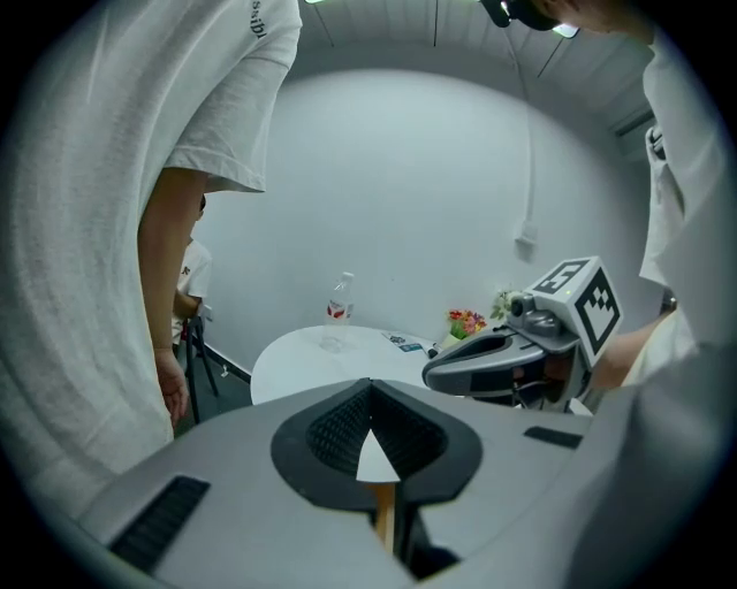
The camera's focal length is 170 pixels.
Query: how much further is pixel x=244, y=280 than pixel x=296, y=341 from the cam
(A) 28.3 cm (B) 42.8 cm (C) 18.8 cm
Result: B
Query: how much further is pixel x=249, y=231 than pixel x=422, y=296 from the cam
(A) 13.9 cm (B) 24.8 cm (C) 44.1 cm
Result: A
Query: Quick one: depth of pixel x=283, y=224?
(A) 374.5 cm (B) 81.7 cm (C) 802.0 cm (D) 174.9 cm
Result: B
Query: Please determine how far apart pixel x=320, y=221 and pixel x=422, y=296 are.
(A) 31.5 cm (B) 197.6 cm (C) 58.1 cm (D) 107.1 cm
Result: C
Query: What depth does the camera see pixel x=341, y=209 at?
(A) 139.2 cm (B) 40.2 cm (C) 74.8 cm (D) 21.6 cm
Result: C
Query: the depth at pixel x=320, y=221?
(A) 154.7 cm (B) 77.5 cm (C) 54.8 cm (D) 109.5 cm
Result: B
Query: how far between pixel x=296, y=341 and pixel x=244, y=280
(A) 280.3 cm (B) 71.4 cm (C) 36.1 cm (D) 141.5 cm
Result: B
